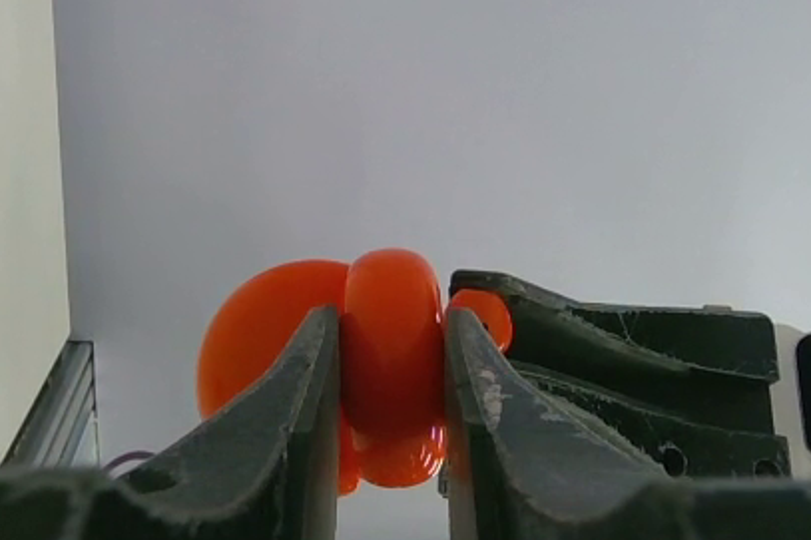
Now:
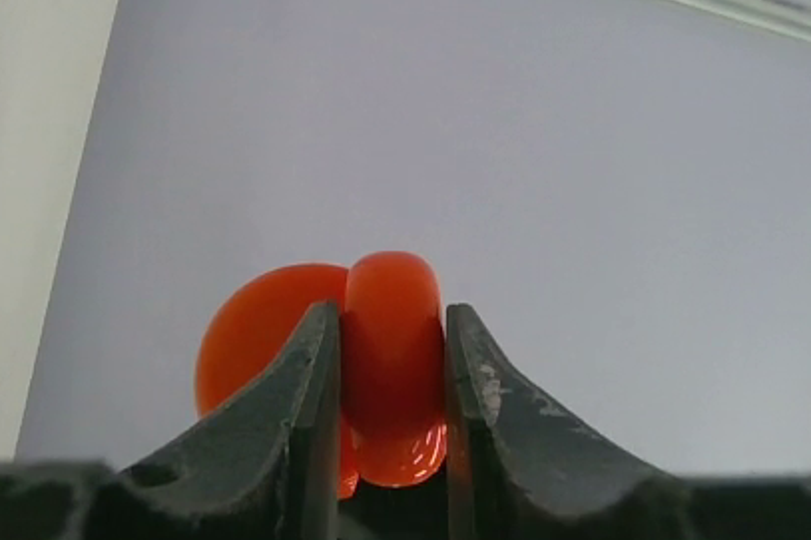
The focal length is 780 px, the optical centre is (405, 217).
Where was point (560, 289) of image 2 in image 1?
out of view
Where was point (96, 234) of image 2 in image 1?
[88, 0]
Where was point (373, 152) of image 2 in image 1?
out of view
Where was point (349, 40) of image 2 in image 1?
out of view
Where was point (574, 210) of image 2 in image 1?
out of view
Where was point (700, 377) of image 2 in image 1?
[750, 70]
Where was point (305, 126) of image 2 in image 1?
out of view
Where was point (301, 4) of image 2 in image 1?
out of view
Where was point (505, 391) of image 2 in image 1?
on the gripper
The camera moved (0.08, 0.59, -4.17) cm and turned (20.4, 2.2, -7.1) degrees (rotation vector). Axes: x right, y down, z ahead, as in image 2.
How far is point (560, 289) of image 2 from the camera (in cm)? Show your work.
Same point in image 1: out of view, so can't triangulate
Depth ≈ 82.3 cm
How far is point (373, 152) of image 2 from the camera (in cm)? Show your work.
Same point in image 1: out of view, so can't triangulate
Depth ≈ 79.2 cm
